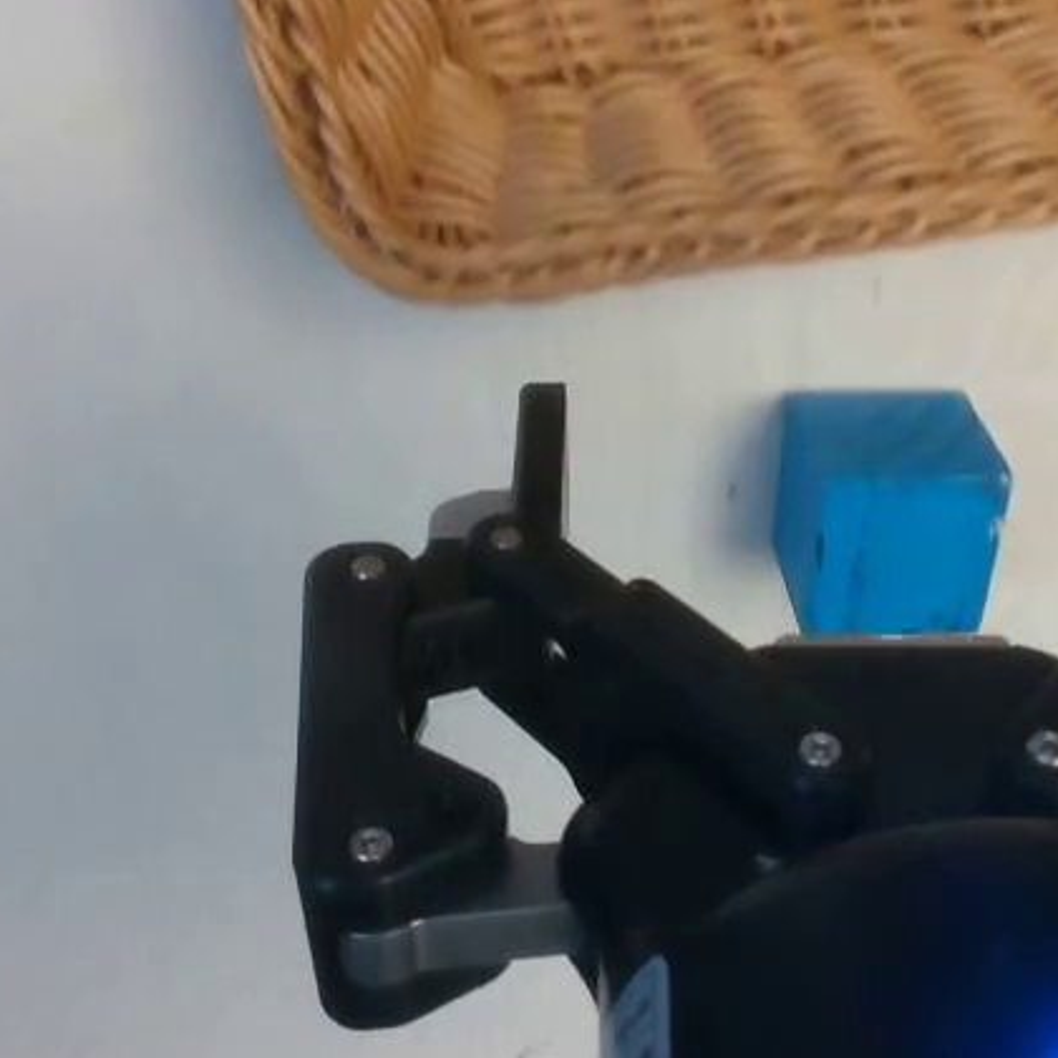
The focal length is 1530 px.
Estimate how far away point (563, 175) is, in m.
0.337
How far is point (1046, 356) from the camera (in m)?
0.417
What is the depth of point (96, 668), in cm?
45.4
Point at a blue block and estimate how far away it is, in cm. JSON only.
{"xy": [898, 477], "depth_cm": 38.2}
